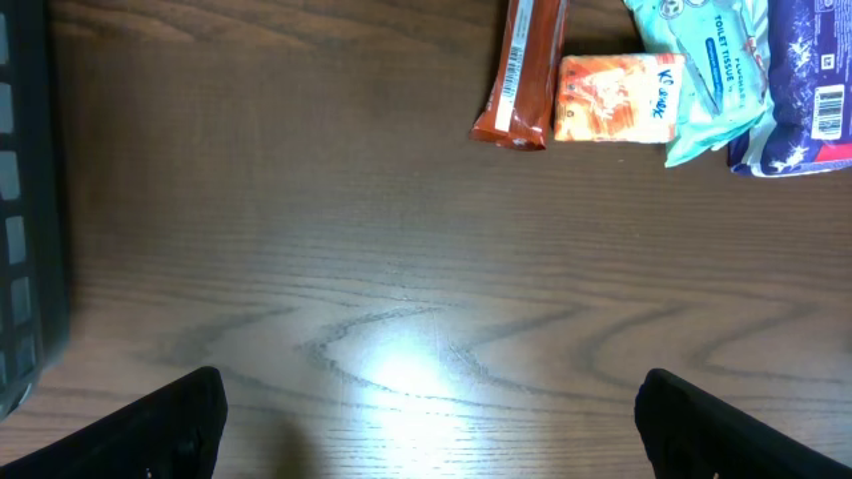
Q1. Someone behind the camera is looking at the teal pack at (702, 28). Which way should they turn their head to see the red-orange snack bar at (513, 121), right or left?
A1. left

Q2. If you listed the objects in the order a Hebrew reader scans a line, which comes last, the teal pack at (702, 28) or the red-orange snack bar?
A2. the red-orange snack bar

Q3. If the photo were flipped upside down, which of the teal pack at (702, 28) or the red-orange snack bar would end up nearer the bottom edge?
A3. the teal pack

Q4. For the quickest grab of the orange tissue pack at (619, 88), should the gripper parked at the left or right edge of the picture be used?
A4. right

